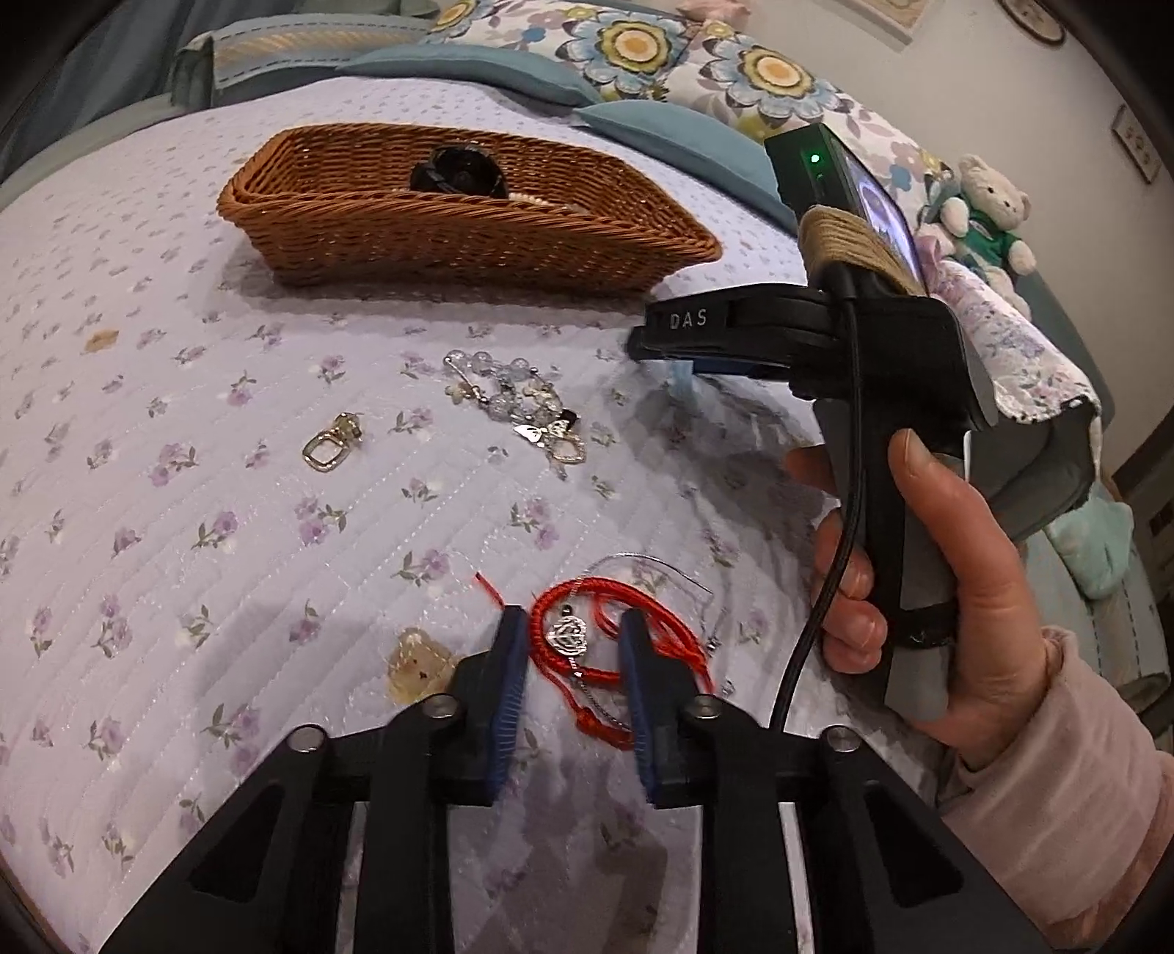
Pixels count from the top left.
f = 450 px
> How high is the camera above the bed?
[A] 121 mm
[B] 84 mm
[A] 121 mm
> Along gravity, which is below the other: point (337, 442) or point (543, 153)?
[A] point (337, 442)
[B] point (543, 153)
[A] point (337, 442)
